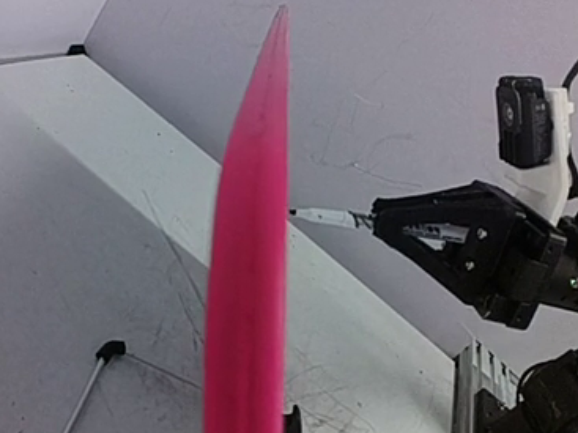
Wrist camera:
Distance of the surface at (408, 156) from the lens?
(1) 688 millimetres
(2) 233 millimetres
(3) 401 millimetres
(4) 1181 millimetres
(1)
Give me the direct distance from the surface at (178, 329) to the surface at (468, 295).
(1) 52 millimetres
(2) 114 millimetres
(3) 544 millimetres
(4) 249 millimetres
(4)
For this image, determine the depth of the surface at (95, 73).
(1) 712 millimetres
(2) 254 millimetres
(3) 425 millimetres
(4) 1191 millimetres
(1)
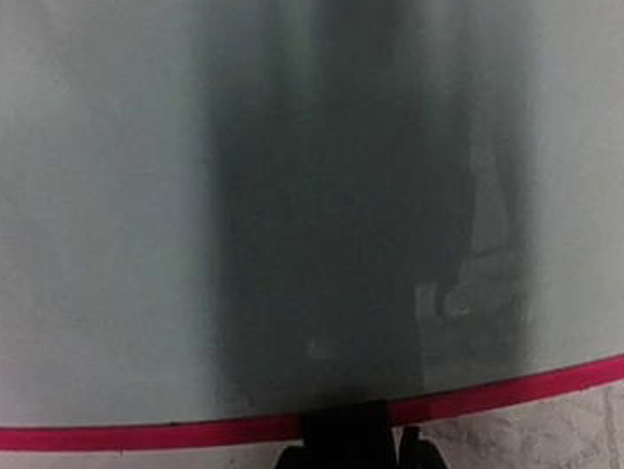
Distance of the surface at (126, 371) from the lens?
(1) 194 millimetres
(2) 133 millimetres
(2)
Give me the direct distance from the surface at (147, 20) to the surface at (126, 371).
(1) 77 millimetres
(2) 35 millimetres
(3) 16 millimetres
(1)
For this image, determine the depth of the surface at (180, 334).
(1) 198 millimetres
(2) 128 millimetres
(2)
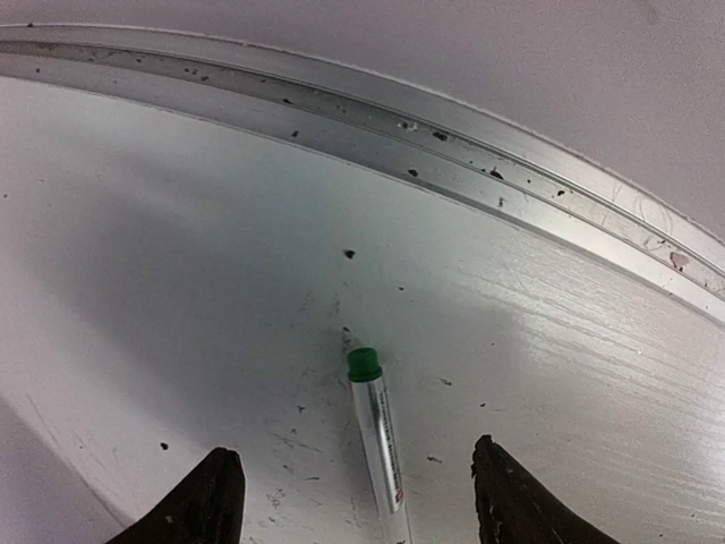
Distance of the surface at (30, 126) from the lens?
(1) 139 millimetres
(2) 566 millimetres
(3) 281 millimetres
(1)
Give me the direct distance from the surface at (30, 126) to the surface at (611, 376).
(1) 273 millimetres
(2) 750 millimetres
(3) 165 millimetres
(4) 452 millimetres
(1)
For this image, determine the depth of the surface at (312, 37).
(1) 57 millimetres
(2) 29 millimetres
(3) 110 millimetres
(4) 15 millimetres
(3)
